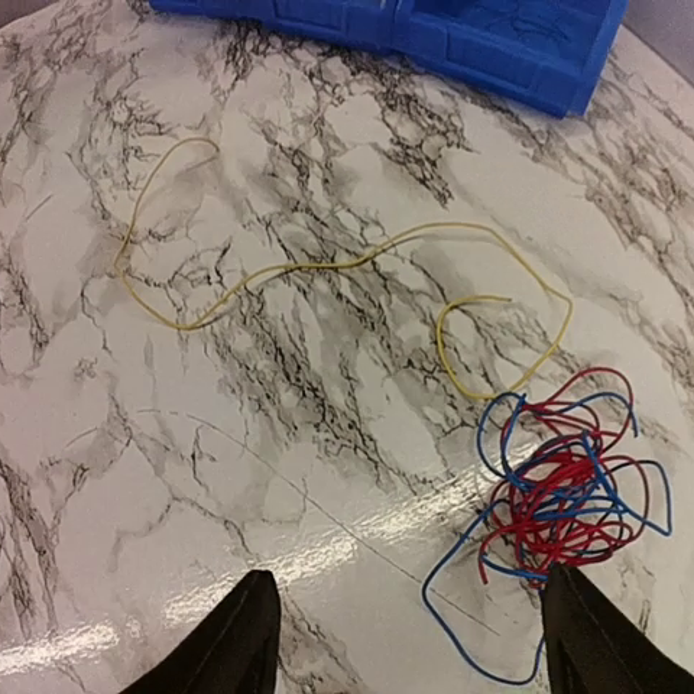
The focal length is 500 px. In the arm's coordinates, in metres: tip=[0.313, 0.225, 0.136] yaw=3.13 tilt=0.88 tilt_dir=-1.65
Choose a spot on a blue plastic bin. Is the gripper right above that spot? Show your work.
Blue plastic bin: at (480, 49)
Where the gripper would land: (391, 573)
Offset right in the image ~ 0.061 m
Offset up in the image ~ 0.325 m
Image right, in the arm's axes = (cos(yaw), sin(yaw)) = (cos(3.13), sin(3.13)) = (-1.000, 0.012)
Image up, in the arm's axes = (-sin(yaw), cos(yaw)) = (-0.012, -1.000)
Move = offset right * image right + offset up * image up = 0.061 * (-1.000, 0.012) + 0.325 * (-0.012, -1.000) = (-0.065, -0.324) m
New position = tip + move = (0.313, 0.225) + (-0.065, -0.324) = (0.248, -0.099) m
Length of the move = sqrt((-0.065)**2 + (-0.324)**2) = 0.330 m
Lined up (within 0.02 m)? 0.330 >= 0.02, so no
